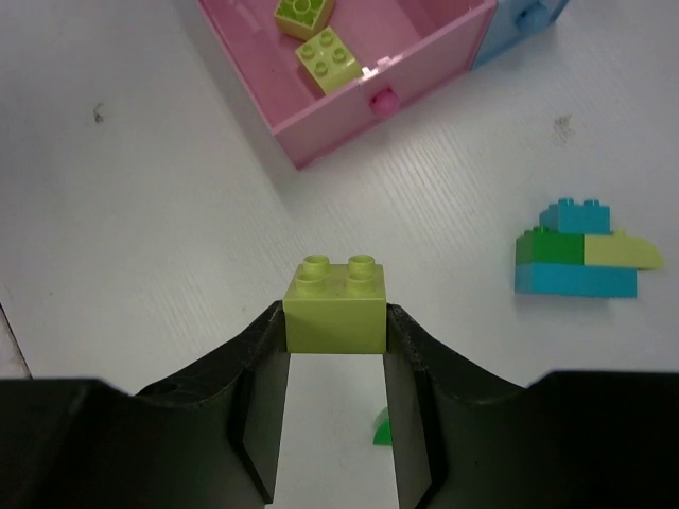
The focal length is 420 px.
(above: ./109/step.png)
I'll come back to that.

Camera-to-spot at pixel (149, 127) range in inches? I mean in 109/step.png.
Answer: 12.9
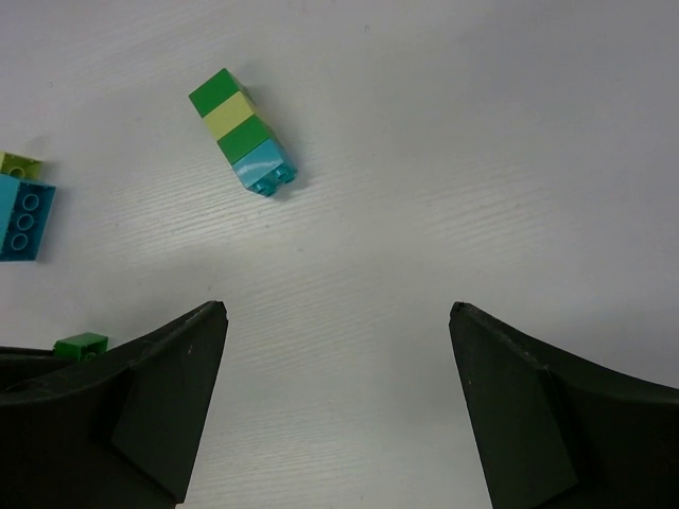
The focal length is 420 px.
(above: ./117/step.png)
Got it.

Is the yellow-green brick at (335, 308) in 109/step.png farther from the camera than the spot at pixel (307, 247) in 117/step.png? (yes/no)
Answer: no
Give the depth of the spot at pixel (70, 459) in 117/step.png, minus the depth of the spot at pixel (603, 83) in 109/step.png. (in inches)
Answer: -9.0
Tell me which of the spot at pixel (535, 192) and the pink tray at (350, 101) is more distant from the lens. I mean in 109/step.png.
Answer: spot at pixel (535, 192)
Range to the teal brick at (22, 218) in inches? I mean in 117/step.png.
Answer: 12.3
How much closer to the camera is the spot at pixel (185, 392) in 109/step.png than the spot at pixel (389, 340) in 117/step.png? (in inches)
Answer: 8.3
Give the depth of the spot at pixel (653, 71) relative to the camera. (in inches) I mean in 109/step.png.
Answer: 11.6
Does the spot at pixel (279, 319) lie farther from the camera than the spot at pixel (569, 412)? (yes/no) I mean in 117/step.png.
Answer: yes
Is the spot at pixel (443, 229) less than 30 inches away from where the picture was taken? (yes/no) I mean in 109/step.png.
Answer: yes
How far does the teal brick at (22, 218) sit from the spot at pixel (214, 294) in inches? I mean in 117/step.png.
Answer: 6.3
